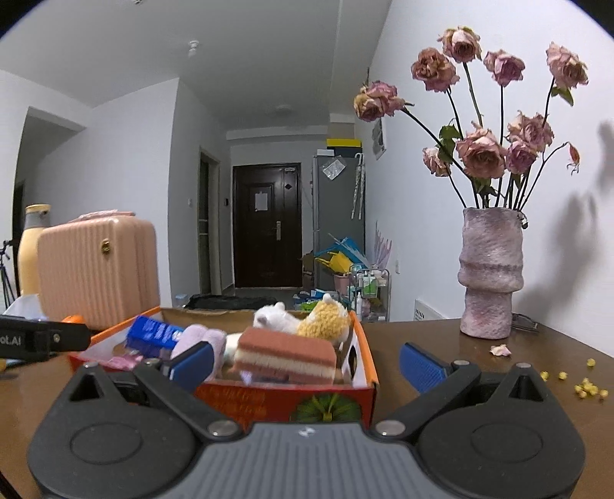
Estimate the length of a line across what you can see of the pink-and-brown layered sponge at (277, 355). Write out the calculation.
Real size ≈ 9.7 cm
Edge pixels: (237, 348), (335, 366)
Apparent size = √((335 − 237)² + (366 − 348)²) = 100 px
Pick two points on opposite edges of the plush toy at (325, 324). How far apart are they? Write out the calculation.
Real size ≈ 5.7 cm
Edge pixels: (311, 312), (344, 341)
Apparent size = √((344 − 311)² + (341 − 312)²) = 44 px
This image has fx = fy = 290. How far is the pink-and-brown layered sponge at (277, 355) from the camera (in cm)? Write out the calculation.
Distance from the camera = focal length × real size / apparent size = 290 × 9.7 / 100 = 28.1 cm
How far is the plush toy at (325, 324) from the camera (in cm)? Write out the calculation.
Distance from the camera = focal length × real size / apparent size = 290 × 5.7 / 44 = 37.6 cm
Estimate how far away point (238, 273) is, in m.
4.91
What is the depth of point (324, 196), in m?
2.96
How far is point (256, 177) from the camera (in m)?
4.64
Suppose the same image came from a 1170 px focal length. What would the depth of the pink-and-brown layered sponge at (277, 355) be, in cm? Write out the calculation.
Distance from the camera = focal length × real size / apparent size = 1170 × 9.7 / 100 = 113.5 cm
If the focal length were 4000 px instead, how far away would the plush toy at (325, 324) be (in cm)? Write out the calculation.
Distance from the camera = focal length × real size / apparent size = 4000 × 5.7 / 44 = 518.2 cm
